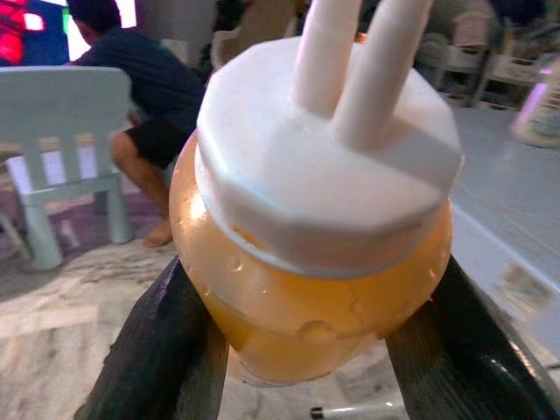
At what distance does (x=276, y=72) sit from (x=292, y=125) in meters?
0.012

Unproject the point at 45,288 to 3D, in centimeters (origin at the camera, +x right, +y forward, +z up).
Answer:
(-70.8, 106.8, -24.7)

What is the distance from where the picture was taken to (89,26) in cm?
109.5

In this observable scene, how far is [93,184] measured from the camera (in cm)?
110.6

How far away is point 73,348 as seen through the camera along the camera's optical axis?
929 mm

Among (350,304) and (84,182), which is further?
(84,182)

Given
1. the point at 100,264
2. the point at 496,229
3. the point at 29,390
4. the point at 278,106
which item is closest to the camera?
the point at 278,106

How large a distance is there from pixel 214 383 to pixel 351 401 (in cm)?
97.9

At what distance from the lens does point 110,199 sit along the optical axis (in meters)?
1.178

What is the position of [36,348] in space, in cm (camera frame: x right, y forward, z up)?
(-62.9, 91.6, -36.7)

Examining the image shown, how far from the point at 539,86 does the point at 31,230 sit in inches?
49.97

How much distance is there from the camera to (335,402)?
2.946ft

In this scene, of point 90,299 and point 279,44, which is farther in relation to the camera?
point 90,299

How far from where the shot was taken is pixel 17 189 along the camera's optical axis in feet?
3.383

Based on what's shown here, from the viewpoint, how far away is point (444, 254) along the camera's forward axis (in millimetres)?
61

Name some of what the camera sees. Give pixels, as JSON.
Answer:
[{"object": "white cap", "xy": [328, 166]}, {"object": "orange juice bottle", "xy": [315, 297]}]

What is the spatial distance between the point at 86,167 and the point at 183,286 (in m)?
1.173

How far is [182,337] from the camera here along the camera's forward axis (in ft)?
0.198
